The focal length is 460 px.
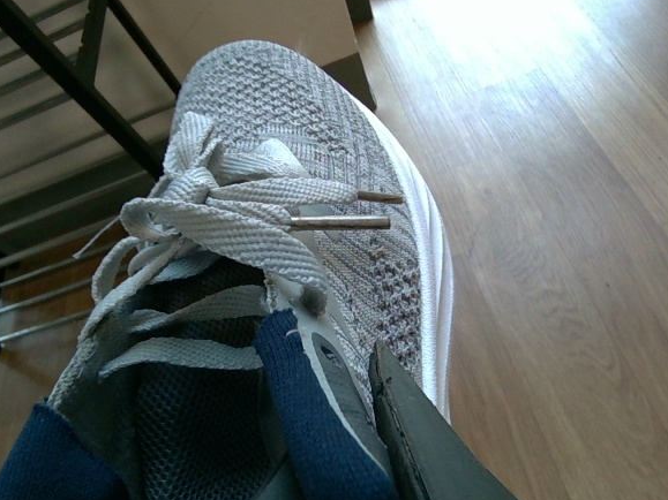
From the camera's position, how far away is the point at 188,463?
0.123m

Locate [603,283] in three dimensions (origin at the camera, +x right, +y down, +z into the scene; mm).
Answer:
(323, 41, 552)

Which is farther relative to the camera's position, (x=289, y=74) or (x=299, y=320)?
(x=289, y=74)

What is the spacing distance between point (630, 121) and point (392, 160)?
0.643 m

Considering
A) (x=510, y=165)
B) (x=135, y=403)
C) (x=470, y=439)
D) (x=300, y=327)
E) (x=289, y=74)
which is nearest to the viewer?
(x=300, y=327)

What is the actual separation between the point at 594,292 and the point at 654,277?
0.068 meters

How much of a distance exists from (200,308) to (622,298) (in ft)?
1.849

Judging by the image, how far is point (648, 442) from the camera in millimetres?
467

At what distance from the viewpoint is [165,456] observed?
121 millimetres

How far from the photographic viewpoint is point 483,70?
0.769 m

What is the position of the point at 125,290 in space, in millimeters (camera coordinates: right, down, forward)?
(-52, 10, 113)

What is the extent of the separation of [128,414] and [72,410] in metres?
0.017

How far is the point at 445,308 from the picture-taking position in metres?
0.132

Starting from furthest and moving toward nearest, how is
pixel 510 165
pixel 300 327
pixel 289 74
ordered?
pixel 510 165 → pixel 289 74 → pixel 300 327

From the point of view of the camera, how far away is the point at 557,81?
2.354 ft

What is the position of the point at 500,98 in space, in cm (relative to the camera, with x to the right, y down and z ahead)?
(26.2, -23.9, 72.8)

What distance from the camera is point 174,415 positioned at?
121mm

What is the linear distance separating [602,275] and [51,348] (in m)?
0.813

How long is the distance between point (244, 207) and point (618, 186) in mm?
643

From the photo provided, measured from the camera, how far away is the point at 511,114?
705 millimetres

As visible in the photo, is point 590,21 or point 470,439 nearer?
point 470,439

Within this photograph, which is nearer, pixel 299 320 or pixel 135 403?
pixel 299 320

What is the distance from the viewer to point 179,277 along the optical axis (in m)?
0.116
